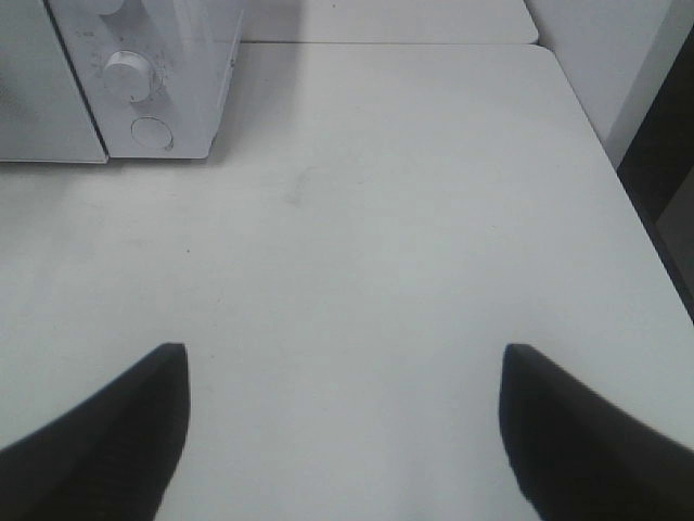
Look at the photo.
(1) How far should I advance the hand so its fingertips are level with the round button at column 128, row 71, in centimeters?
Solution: Approximately 34.8 centimeters
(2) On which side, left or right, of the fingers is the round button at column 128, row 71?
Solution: Left
